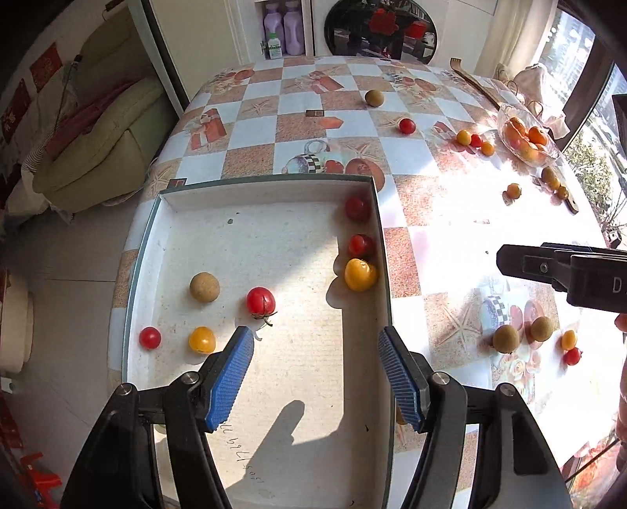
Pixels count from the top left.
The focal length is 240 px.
distance camera the spot at 452,340
around 17.5 centimeters
What is the distance between the camera and the spot at 212,187?
around 20.4 centimeters
At what distance from the camera does the spot at 317,353 appear?
around 17.5 centimeters
Figure out whether the spot at 402,419 or the spot at 284,180 is nearer the camera.
the spot at 402,419
Could you estimate how far the spot at 438,366 is from the camera?
around 16.8 centimeters
What's the distance to the spot at 108,265 from the camera position?
around 85.3 centimeters
